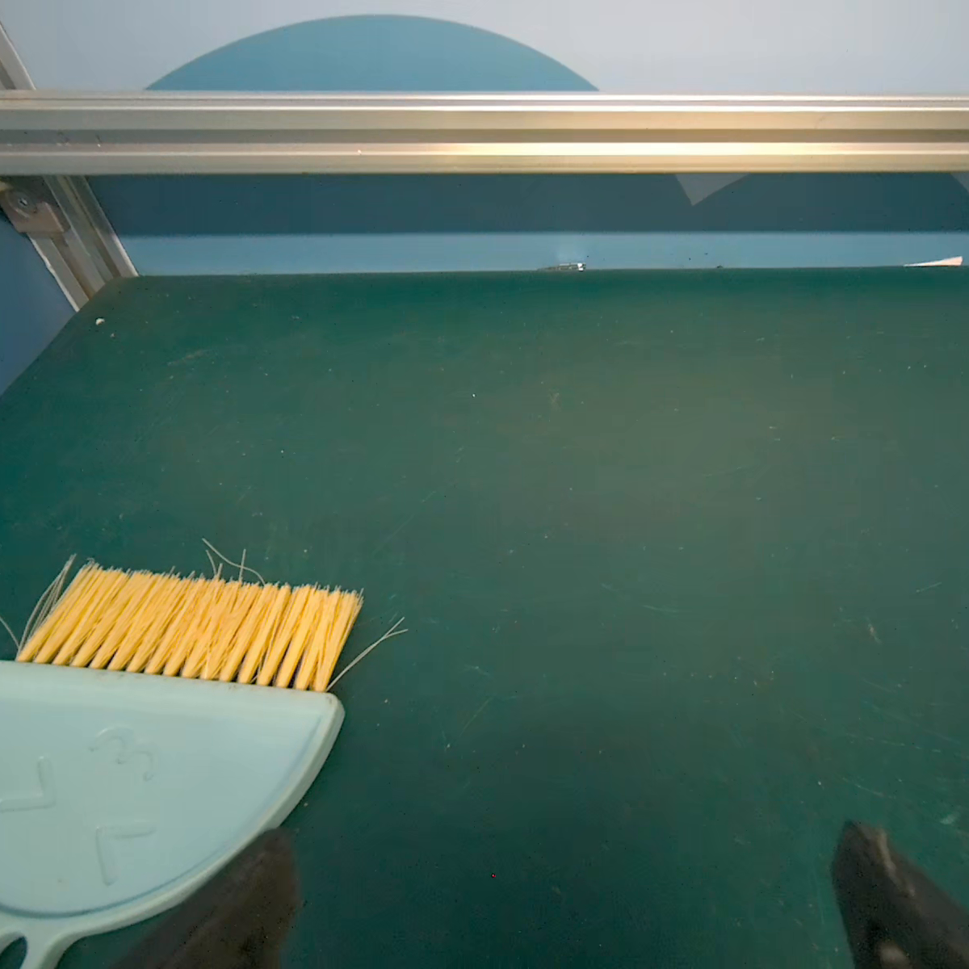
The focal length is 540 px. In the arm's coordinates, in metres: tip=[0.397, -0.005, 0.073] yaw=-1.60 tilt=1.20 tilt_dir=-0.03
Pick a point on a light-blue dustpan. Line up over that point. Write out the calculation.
Light-blue dustpan: pixel (115, 790)
Spot straight below the gripper: (562, 892)
Error right in the image ≈ -0.125 m
Error up in the image ≈ 0.021 m
Image right, in the arm's axes = (cos(yaw), sin(yaw)) = (cos(-1.60), sin(-1.60)) = (-0.029, -1.000)
Image up, in the arm's axes = (-sin(yaw), cos(yaw)) = (1.000, -0.029)
Move = error right × image right + error up × image up = -0.125 × (-0.029, -1.000) + 0.021 × (1.000, -0.029) = (0.025, 0.124) m
Goal = tip + move = (0.397, -0.005) + (0.025, 0.124) = (0.422, 0.119) m
Distance to move = √(0.025² + 0.124²) = 0.126 m
Lined up before moving (within 0.02 m)? 0.126 ≥ 0.02, so no
